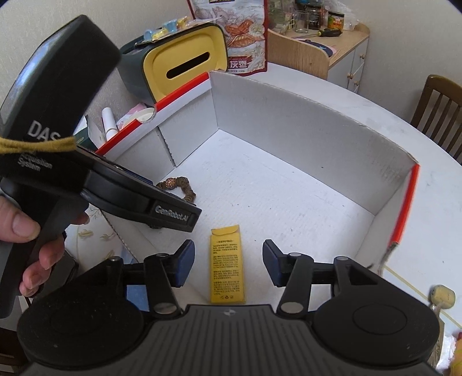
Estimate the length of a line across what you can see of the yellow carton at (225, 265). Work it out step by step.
Actual size ~ 3.2 cm
Edges: (209, 266), (243, 264)
Size in pixels = sqrt((243 - 209)**2 + (266 - 264)**2) = 34 px
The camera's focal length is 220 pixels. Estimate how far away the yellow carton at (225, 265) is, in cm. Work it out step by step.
Depth = focal length * actual size / size in pixels = 220 * 3.2 / 34 = 20.7 cm
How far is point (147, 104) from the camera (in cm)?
37.8
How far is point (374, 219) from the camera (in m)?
0.232
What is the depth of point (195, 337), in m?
0.045
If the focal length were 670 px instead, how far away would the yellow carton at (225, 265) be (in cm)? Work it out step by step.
Depth = focal length * actual size / size in pixels = 670 * 3.2 / 34 = 63.1 cm
